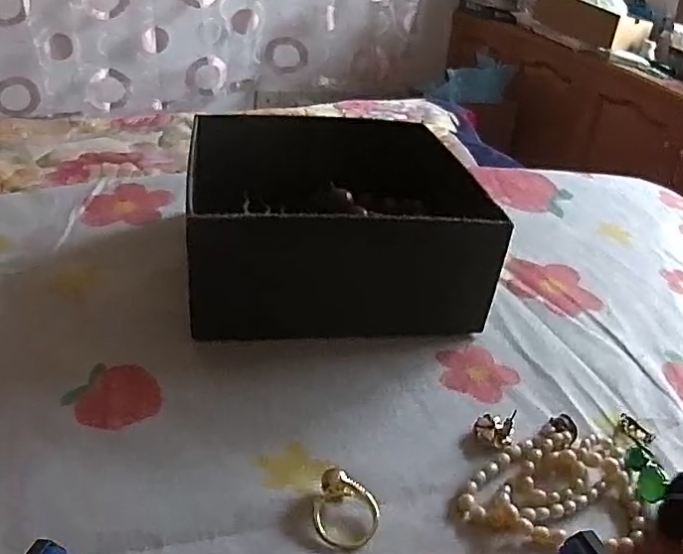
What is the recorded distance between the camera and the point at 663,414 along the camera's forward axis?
0.775ft

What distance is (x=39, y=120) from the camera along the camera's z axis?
4.066ft

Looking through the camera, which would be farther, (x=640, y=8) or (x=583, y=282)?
(x=640, y=8)

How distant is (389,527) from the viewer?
0.575 feet

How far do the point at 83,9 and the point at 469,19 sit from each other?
1350 millimetres

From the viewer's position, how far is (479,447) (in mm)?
209

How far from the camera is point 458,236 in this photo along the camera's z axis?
23.6 cm

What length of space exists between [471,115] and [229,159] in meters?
1.37

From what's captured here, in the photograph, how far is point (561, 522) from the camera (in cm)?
18.2

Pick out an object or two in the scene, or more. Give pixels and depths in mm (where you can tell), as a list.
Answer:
- gold ring (344, 510)
- black open box (348, 228): 225 mm

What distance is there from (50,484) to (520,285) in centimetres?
24.1

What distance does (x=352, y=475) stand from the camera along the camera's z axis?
19.3 cm

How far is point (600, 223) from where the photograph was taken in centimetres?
40.3

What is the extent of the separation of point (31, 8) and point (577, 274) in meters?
1.93

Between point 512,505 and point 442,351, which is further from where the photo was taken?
point 442,351

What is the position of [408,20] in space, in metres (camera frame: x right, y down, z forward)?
(0.249, -0.962, 2.130)

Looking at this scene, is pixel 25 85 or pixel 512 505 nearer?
pixel 512 505

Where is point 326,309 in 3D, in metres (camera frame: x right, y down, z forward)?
(-0.006, 0.013, 0.244)
